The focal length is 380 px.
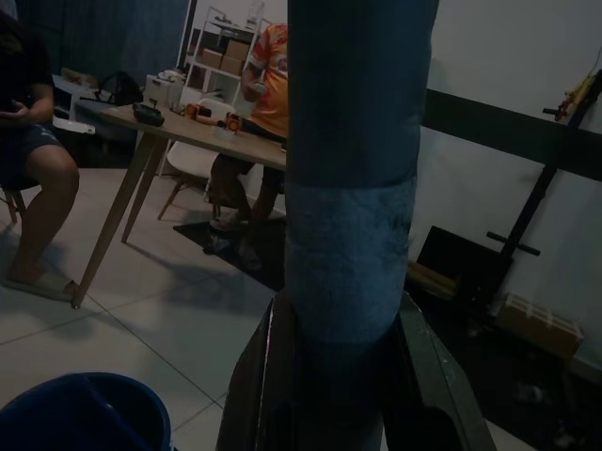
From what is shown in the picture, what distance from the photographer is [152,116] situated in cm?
118.3

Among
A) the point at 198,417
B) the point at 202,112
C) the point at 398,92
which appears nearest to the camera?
the point at 398,92

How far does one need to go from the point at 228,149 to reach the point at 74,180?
1.671 feet

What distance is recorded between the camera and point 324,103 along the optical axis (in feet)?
0.21

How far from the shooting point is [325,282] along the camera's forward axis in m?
0.07

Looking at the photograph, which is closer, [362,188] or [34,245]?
[362,188]

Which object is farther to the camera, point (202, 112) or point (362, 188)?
point (202, 112)

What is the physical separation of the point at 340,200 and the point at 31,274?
1498mm

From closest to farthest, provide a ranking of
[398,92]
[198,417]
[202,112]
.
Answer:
[398,92] < [198,417] < [202,112]

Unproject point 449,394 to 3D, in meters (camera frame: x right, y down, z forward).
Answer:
(0.025, 0.029, 0.065)

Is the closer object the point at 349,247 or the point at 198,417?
the point at 349,247

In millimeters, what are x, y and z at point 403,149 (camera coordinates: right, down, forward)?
(18, -13, 69)

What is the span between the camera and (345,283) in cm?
7.1

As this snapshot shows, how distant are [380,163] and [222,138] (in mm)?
1295

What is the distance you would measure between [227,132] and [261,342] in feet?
4.23

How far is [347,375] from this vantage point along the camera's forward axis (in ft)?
0.26

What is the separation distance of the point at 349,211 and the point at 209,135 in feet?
4.28

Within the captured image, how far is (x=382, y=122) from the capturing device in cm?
6.4

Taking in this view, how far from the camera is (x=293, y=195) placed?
0.231ft

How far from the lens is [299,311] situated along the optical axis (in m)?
0.08

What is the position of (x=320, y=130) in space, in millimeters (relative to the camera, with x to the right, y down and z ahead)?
(3, -16, 65)

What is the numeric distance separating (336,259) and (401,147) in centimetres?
2.3

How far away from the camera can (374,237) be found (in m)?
0.07
